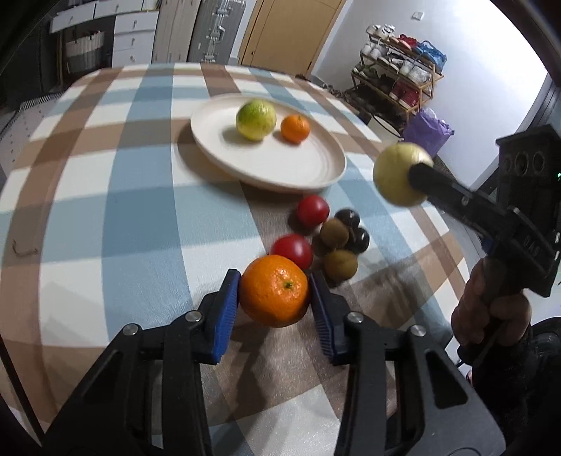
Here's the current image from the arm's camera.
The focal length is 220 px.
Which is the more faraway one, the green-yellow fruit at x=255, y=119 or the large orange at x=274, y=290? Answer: green-yellow fruit
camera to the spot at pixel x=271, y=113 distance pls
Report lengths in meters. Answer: 0.286
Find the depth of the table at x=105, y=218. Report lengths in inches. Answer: 6.8
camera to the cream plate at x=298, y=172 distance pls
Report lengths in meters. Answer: 0.306
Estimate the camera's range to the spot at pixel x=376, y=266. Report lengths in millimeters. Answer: 258
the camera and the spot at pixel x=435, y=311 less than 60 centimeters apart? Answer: yes
